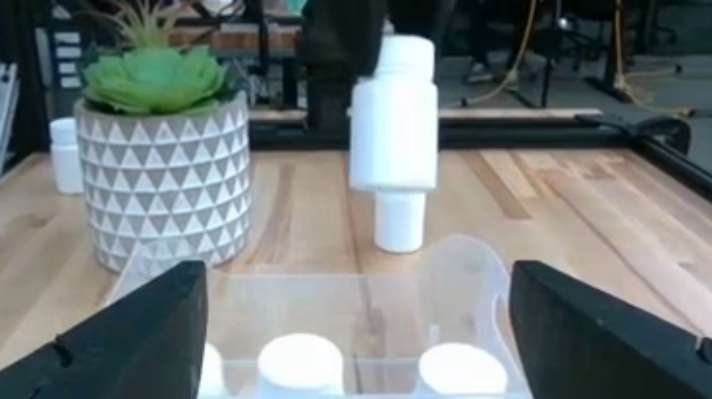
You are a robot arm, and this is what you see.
Of the spot at (188, 16) and the spot at (234, 226), the camera is closer to the spot at (234, 226).
Of the spot at (413, 97) and the spot at (369, 230), the camera is closer to the spot at (413, 97).
Of the spot at (315, 319) and the spot at (572, 87), the camera is closer to the spot at (315, 319).
Relative to the camera, the spot at (267, 247) sits at a depth of 52.0 cm.
Taking depth into account, the spot at (572, 87) and the spot at (234, 226) are 388.1 cm apart.
The straight-line distance between the spot at (315, 319) and the spot at (369, 230) is 14.9 cm.
The spot at (267, 247) lies at a distance from the spot at (188, 16) of about 148.6 cm.
